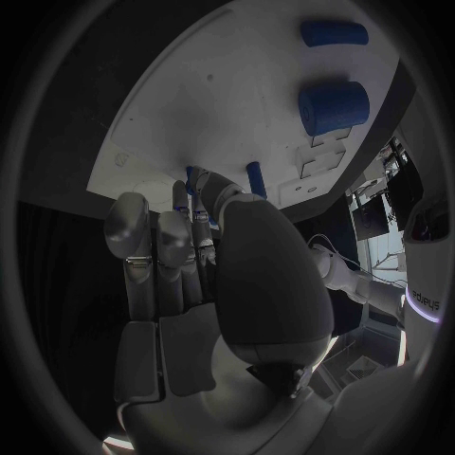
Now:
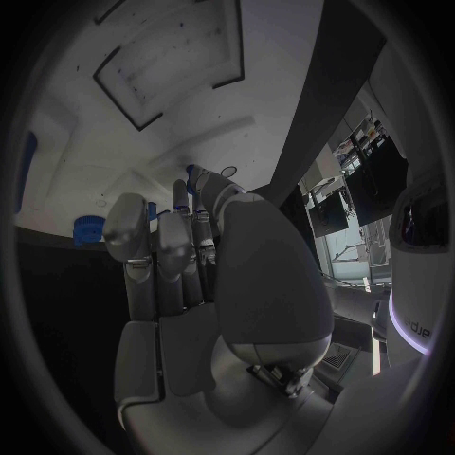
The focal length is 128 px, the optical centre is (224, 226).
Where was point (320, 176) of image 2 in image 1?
[364, 178]
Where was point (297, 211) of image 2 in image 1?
[341, 212]
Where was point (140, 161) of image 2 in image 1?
[279, 183]
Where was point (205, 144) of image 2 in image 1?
[310, 179]
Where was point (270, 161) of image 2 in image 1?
[331, 182]
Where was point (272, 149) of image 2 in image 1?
[334, 177]
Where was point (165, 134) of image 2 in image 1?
[296, 174]
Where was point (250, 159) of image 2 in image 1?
[323, 183]
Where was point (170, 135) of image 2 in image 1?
[298, 174]
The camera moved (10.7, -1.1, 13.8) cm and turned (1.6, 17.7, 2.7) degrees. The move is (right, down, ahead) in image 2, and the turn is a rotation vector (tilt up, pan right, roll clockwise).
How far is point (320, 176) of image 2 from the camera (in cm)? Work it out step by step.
In image 1: (364, 178)
Lens distortion: too large to triangulate
Estimated depth ≈ 116.2 cm
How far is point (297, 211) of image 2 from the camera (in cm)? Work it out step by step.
In image 1: (341, 212)
Lens distortion: too large to triangulate
Estimated depth ≈ 132.4 cm
